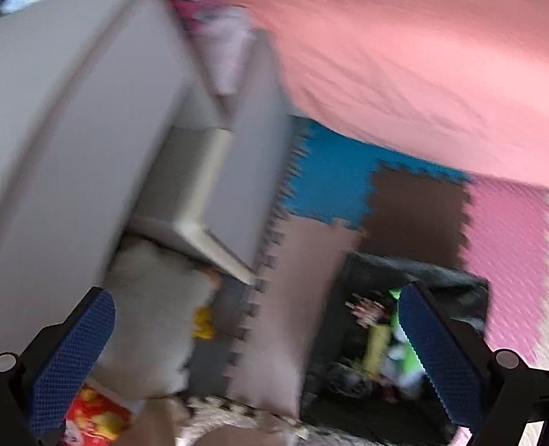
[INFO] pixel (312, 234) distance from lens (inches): 36.9
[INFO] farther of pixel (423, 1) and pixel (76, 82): pixel (423, 1)
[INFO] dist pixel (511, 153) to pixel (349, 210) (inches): 19.0
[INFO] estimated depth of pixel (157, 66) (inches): 14.4
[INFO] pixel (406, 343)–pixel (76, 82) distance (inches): 30.5
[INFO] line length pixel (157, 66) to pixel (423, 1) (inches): 22.9
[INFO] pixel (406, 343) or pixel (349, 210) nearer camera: pixel (406, 343)
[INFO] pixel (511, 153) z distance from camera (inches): 28.4
